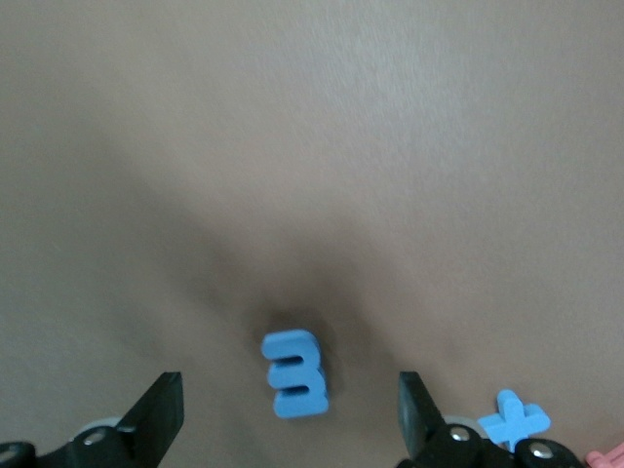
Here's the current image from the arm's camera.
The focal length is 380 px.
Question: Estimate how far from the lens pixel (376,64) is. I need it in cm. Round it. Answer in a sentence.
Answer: In this image, the depth of pixel (376,64) is roughly 15 cm.

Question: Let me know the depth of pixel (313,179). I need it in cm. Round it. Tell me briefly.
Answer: Pixel (313,179) is at a depth of 16 cm.

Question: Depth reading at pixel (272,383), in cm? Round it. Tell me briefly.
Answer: The range from the camera to pixel (272,383) is 17 cm.

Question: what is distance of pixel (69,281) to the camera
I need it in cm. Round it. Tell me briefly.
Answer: The depth at pixel (69,281) is 16 cm.

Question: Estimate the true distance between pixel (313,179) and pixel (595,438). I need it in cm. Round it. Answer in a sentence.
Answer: Measured in 3D, the distance from pixel (313,179) to pixel (595,438) is 17 cm.

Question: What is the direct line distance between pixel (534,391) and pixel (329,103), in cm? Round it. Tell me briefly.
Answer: distance from pixel (534,391) to pixel (329,103) is roughly 15 cm

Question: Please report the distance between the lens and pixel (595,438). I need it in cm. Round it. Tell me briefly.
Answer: The distance between the lens and pixel (595,438) is 17 cm.

